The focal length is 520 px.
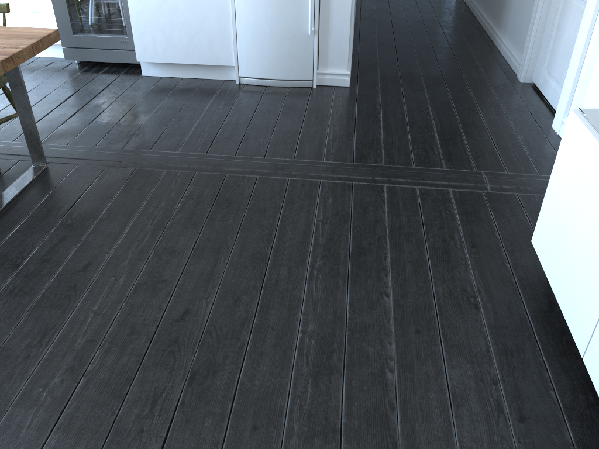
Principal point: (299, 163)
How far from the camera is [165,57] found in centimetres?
398

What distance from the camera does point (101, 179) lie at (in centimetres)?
280

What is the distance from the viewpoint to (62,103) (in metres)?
3.68

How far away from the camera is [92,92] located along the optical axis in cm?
386

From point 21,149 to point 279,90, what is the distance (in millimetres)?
1780

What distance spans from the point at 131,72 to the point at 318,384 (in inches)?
129

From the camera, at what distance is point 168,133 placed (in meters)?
3.27

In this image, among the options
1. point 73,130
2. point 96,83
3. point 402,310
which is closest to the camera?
point 402,310

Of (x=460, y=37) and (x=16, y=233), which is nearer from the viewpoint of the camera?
(x=16, y=233)

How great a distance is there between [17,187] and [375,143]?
2.02m

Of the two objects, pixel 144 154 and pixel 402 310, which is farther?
pixel 144 154

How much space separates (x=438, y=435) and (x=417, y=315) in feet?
1.56

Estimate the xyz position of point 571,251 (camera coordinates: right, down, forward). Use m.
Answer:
(0.94, 0.31, 1.78)

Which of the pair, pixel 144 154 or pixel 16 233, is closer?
pixel 16 233

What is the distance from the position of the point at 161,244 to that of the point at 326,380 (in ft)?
3.29

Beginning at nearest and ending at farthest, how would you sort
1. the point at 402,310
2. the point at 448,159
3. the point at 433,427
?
the point at 433,427 → the point at 402,310 → the point at 448,159

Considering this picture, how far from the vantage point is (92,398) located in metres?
1.65

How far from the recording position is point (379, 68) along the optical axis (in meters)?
4.34

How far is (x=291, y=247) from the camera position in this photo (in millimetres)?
2311

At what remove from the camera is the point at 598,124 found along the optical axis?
221 inches

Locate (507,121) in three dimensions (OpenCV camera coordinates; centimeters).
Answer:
(140, -28, 347)

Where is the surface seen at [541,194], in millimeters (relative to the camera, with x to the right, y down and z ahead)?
(1269, 164, 2696)

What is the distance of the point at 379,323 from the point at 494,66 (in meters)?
3.17
